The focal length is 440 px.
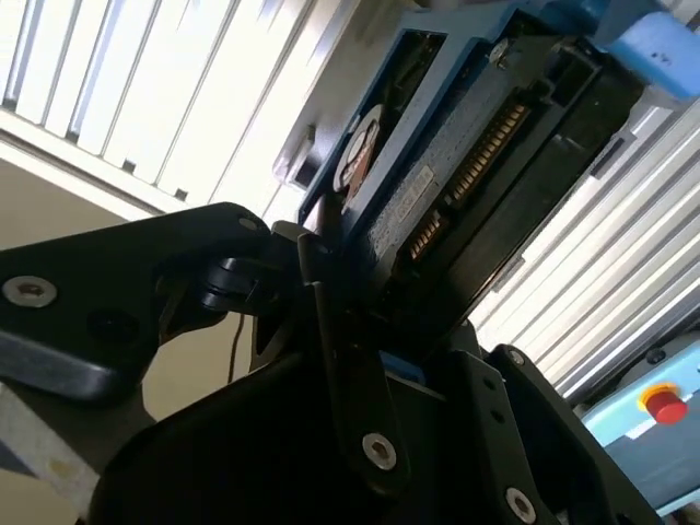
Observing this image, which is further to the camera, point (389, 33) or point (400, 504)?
point (389, 33)

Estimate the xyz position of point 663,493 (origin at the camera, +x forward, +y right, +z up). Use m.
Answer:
(0.484, 0.356, -0.264)

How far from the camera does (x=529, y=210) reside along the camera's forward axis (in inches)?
3.77

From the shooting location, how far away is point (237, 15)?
27.0 cm

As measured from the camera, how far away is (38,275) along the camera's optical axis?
7.0 cm

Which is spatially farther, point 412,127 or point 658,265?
point 658,265

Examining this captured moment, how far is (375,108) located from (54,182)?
274mm

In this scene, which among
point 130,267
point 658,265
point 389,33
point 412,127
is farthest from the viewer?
point 658,265

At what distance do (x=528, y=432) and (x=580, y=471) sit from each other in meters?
0.015

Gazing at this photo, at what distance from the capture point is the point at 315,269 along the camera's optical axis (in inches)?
4.30

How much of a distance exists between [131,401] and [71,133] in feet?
1.025

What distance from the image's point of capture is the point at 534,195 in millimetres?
95

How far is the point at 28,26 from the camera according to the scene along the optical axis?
27.3 cm

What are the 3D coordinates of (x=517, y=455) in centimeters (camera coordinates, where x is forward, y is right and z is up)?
(8.0, 3.2, -3.6)

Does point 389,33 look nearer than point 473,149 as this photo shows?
No

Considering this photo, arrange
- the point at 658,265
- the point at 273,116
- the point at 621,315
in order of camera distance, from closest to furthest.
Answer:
1. the point at 273,116
2. the point at 658,265
3. the point at 621,315

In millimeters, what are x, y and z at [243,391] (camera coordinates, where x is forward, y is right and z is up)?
(75, -18, -23)

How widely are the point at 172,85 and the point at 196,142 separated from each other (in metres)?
0.040

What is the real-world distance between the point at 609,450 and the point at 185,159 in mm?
479

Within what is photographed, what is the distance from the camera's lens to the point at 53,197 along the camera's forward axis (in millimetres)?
331

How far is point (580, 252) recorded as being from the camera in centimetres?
36.0

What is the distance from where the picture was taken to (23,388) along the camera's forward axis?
0.061 meters

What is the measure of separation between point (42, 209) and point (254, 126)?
185mm
